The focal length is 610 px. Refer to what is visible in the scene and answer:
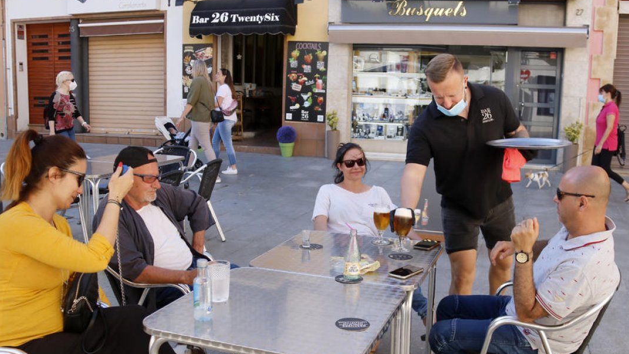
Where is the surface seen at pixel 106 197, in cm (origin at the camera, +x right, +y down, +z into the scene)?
(-95, 9, 275)

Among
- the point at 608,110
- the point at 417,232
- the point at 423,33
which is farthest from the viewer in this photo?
the point at 423,33

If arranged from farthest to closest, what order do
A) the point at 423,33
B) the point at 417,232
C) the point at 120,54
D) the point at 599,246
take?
the point at 120,54 → the point at 423,33 → the point at 417,232 → the point at 599,246

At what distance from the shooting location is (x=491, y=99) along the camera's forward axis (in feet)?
11.5

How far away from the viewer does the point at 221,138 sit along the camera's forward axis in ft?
33.8

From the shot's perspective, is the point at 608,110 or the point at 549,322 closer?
the point at 549,322

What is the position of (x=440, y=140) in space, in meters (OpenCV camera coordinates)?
(0.71, -0.20, 3.45)

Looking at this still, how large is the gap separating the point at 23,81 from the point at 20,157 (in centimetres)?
1503

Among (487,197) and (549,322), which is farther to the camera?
(487,197)

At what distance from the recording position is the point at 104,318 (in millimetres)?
2482

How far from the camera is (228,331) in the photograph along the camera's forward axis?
6.66ft

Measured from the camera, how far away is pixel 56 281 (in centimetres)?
236

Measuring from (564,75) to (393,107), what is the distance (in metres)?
3.29

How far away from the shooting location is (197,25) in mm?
12768

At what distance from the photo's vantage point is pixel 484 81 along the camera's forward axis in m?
11.8

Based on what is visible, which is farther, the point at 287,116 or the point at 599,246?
the point at 287,116

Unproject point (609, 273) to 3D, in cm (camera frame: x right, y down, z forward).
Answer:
(113, 37, 234)

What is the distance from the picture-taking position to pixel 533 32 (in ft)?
35.6

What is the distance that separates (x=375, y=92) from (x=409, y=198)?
944 cm

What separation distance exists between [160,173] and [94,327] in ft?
13.6

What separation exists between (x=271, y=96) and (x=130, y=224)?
13921mm

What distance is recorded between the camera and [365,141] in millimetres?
12700

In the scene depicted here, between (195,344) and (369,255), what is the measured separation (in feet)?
4.00
